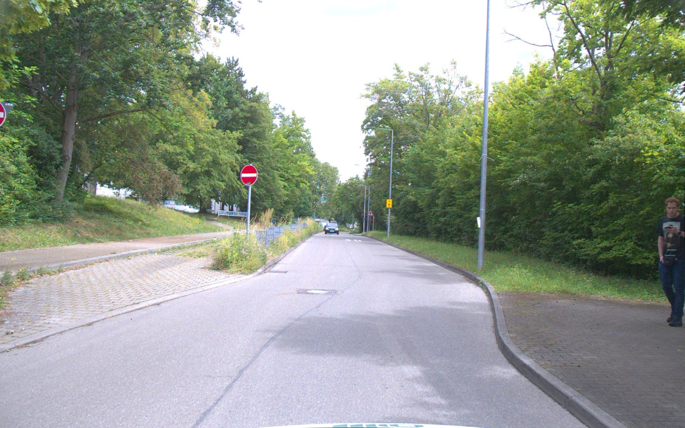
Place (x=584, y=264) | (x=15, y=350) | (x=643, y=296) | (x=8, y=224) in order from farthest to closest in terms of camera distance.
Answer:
(x=8, y=224) > (x=584, y=264) > (x=643, y=296) > (x=15, y=350)

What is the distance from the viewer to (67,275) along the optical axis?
12140 millimetres

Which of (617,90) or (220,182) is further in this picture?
(220,182)

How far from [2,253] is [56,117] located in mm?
8949

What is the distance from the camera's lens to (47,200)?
1951 centimetres

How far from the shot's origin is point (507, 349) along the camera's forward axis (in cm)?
668

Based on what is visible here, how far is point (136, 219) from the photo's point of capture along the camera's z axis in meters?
31.3

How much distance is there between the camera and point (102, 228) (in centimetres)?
2312

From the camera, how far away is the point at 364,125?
166 feet

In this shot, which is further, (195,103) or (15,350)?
(195,103)

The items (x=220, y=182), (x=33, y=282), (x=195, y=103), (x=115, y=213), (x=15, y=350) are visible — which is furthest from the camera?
(x=220, y=182)

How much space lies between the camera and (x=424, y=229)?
139 ft

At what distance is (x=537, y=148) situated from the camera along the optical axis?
59.6ft

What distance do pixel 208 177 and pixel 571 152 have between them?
4299cm

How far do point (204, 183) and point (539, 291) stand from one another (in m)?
44.9

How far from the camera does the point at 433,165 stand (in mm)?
35820

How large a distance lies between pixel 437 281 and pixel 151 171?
2084cm

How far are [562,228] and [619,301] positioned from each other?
5.39 meters

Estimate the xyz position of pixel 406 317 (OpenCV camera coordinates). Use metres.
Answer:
(0.92, 1.59, 8.98)

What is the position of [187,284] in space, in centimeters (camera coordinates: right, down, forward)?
(-336, 146, 1205)

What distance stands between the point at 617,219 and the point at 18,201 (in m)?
16.2

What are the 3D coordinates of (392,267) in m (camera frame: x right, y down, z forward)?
(1.42, 1.73, 18.26)

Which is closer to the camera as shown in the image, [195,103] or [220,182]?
[195,103]
